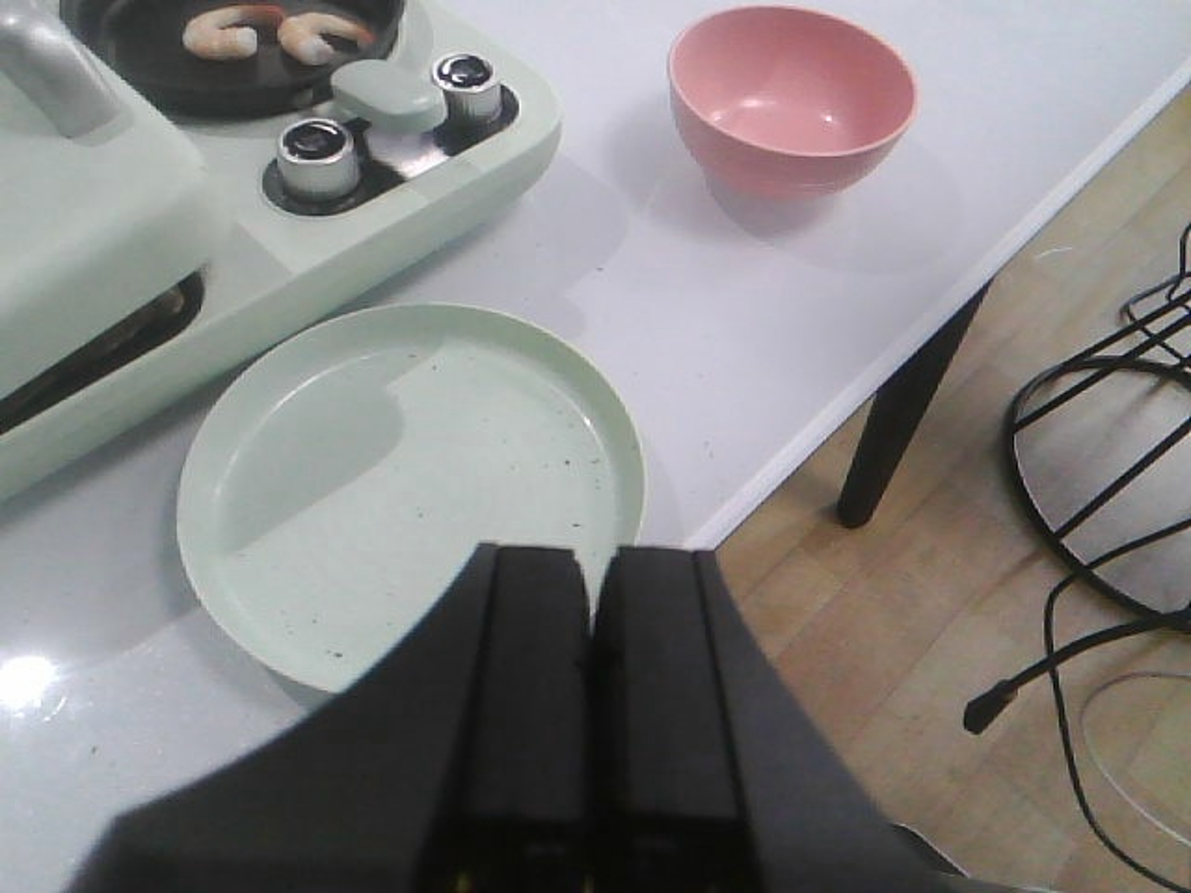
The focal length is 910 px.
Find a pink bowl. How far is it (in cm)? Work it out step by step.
Pixel: (791, 101)
Edges: (672, 101), (914, 101)
Apparent size = 914 - 672 = 242 px
Real size: about 13.2 cm
Distance from the camera = focal length * real size / apparent size = 910 * 13.2 / 242 = 49.6 cm
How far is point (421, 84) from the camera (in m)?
0.394
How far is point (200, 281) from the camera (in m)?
0.371
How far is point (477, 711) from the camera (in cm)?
8.1
